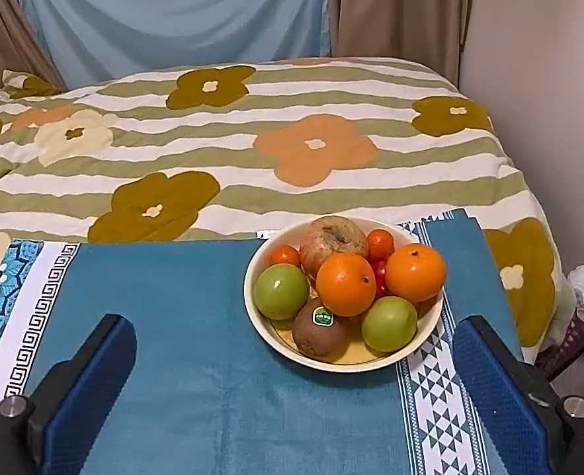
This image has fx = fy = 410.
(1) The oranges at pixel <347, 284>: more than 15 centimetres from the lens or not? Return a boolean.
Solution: true
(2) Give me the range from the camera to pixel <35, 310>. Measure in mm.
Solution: 424 millimetres.
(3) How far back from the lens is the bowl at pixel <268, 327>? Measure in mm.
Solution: Maybe 385 millimetres.
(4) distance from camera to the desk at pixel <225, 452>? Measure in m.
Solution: It's 0.317 metres away.
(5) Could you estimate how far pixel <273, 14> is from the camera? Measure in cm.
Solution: Approximately 144.6 centimetres.
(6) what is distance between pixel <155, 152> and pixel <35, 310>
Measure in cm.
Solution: They're about 64.2 centimetres apart.
